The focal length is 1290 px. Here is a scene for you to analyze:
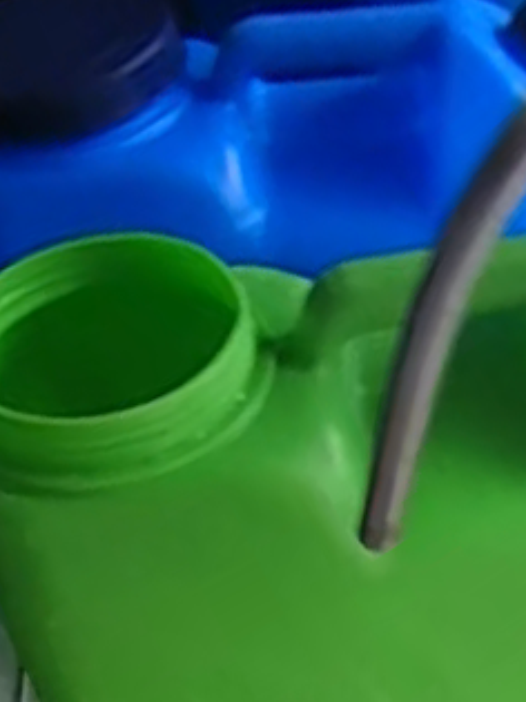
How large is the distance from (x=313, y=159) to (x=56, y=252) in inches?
7.68

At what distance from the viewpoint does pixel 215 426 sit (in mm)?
484

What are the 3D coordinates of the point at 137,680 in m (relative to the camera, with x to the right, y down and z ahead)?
(-0.053, 0.138, 0.534)

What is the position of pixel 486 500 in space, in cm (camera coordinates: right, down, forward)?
(8.5, 5.6, 48.2)

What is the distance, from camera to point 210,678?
53.1cm

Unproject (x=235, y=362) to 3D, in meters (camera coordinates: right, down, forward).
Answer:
(-0.010, 0.005, 0.491)

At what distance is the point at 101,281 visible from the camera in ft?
1.820

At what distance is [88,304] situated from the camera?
561 mm

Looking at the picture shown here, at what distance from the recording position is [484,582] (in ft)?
1.654

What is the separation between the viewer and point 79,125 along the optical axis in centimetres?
64.6

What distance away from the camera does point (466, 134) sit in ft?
2.249

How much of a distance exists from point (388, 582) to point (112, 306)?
167mm

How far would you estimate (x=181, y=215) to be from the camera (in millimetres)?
670

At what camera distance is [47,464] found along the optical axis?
475 millimetres
